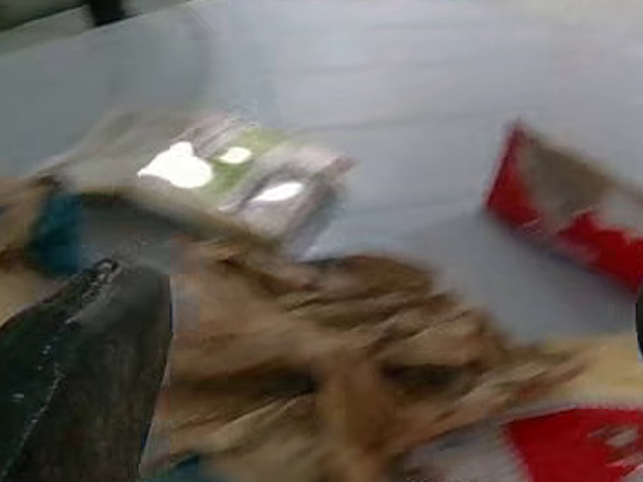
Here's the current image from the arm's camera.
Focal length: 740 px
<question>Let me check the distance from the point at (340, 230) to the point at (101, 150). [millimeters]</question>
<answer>~138 mm</answer>
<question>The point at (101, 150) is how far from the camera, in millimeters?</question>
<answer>About 398 mm.</answer>
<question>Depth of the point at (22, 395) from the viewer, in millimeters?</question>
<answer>About 65 mm.</answer>
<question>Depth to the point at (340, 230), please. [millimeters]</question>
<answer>It's about 366 mm away.</answer>
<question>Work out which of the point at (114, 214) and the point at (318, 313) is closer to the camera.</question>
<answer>The nearer one is the point at (318, 313).</answer>
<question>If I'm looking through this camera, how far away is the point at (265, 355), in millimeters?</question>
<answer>241 mm from the camera.</answer>
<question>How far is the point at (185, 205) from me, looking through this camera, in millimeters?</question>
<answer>Looks like 336 mm.</answer>
